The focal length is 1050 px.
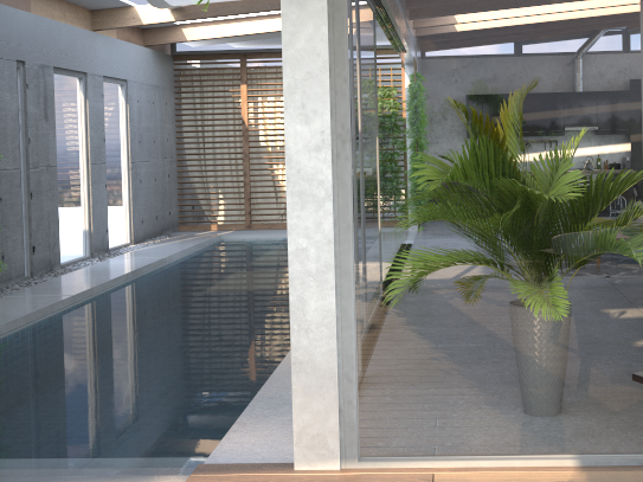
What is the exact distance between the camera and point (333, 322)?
4697mm

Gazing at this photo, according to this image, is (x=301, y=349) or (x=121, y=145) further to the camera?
(x=121, y=145)

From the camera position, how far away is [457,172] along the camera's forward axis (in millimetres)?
4623

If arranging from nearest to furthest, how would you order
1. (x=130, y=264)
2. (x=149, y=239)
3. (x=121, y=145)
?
(x=130, y=264)
(x=121, y=145)
(x=149, y=239)

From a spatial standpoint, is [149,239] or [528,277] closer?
[528,277]

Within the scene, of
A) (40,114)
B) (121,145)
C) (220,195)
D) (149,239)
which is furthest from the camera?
(220,195)

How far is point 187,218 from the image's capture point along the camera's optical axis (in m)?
19.3

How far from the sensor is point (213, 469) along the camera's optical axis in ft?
15.9

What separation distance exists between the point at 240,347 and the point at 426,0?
13.7ft

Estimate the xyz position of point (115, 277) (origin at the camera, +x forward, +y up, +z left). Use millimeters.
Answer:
(12164, -407, 2324)

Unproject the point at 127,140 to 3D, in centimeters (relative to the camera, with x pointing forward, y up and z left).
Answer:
(1593, 152, 290)

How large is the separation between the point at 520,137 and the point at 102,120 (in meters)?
11.0

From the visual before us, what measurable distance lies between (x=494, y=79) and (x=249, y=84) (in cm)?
1403

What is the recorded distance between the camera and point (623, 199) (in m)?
4.54

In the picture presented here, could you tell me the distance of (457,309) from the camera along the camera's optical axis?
468 cm

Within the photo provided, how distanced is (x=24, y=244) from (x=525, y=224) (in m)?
8.78

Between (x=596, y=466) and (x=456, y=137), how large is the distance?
5.16 feet

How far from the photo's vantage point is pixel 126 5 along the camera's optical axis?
1441 cm

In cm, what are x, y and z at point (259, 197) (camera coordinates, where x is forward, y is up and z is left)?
(1845, 77, 107)

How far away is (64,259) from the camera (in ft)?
44.4

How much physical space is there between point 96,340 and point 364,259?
451cm

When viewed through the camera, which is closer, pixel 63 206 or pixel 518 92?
pixel 518 92

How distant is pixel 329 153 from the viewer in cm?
463
